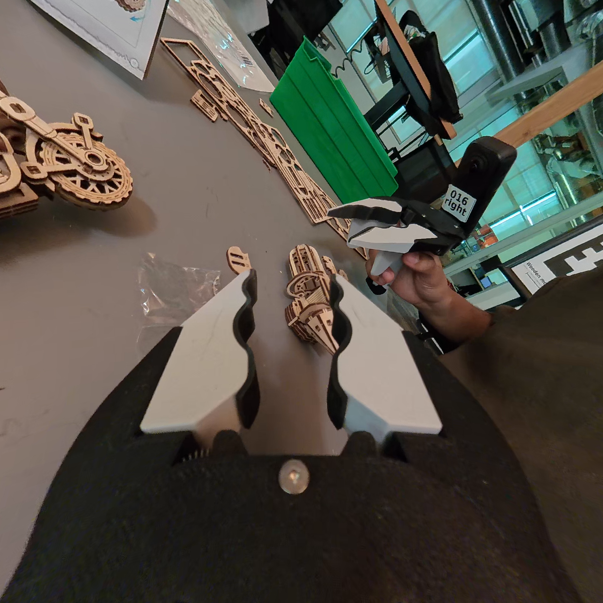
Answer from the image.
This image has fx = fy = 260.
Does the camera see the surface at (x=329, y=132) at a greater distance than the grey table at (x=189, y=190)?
Yes
